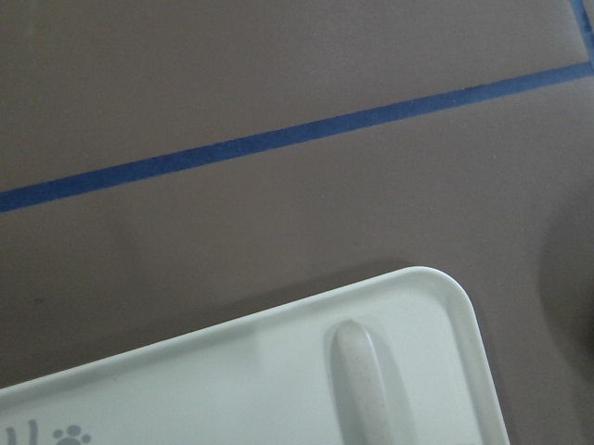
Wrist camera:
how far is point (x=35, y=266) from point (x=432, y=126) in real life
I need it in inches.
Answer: 8.8
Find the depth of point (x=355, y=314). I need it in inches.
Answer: 9.2
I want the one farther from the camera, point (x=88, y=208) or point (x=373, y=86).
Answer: point (x=373, y=86)
